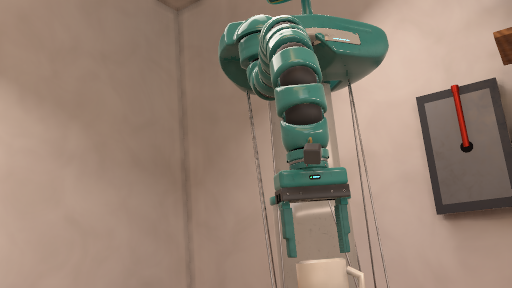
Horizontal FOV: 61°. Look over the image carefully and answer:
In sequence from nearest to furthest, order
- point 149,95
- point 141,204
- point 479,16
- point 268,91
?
point 268,91 < point 479,16 < point 141,204 < point 149,95

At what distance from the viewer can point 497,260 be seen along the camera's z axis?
234.1 centimetres

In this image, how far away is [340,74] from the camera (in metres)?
1.56

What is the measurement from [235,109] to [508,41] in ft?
6.53

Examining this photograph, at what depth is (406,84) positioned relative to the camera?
2757 mm

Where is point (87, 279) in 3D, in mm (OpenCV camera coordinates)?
(-1067, 858, 2772)

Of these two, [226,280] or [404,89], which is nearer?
[404,89]

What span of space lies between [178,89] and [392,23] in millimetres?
1891

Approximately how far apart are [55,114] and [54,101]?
0.09m

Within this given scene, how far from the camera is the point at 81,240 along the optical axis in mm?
2791

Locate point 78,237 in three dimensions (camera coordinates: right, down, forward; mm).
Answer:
(-1127, 594, 2778)

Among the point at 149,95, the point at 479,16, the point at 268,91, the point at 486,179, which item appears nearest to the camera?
the point at 268,91

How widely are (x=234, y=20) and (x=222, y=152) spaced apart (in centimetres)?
111.1

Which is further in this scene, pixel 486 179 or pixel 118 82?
pixel 118 82

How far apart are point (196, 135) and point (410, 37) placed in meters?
1.85

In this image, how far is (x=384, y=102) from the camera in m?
2.82

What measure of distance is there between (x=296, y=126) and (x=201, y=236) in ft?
9.73

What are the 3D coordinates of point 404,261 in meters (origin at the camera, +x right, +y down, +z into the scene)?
(0.885, 0.700, 2.609)

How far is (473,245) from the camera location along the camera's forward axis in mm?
2416

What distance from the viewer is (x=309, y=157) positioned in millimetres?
620

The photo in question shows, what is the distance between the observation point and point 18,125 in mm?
2602

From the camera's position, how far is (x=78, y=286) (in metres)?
2.71

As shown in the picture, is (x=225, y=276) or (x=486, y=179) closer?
(x=486, y=179)
